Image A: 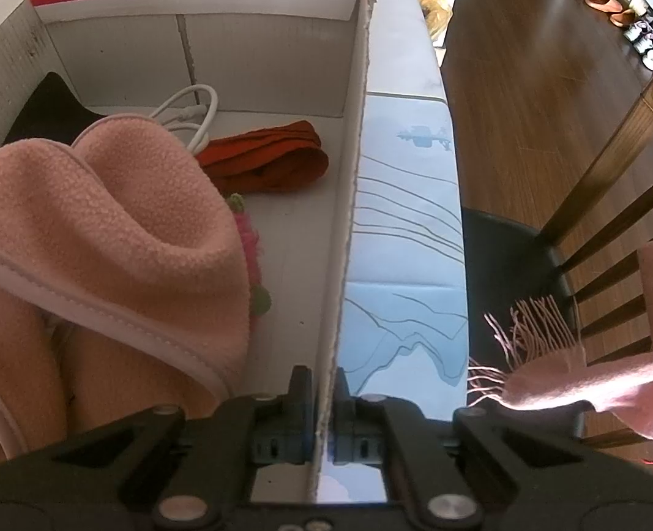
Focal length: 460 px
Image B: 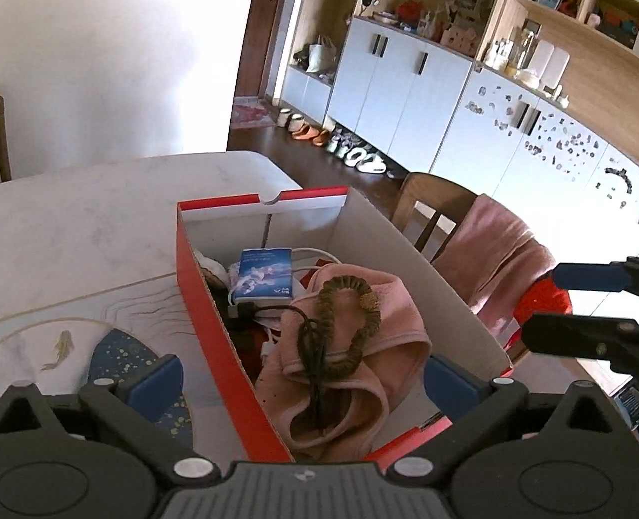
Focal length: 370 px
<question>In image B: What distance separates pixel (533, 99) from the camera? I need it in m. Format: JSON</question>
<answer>{"result_m": 1.463}</answer>
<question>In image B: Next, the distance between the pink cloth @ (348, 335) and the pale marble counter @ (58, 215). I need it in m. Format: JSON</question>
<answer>{"result_m": 0.421}</answer>
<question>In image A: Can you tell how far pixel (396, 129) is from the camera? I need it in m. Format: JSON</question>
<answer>{"result_m": 0.291}</answer>
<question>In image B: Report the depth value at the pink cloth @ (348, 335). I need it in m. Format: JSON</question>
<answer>{"result_m": 0.285}</answer>
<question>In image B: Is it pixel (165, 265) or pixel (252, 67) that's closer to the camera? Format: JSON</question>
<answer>{"result": "pixel (165, 265)"}</answer>
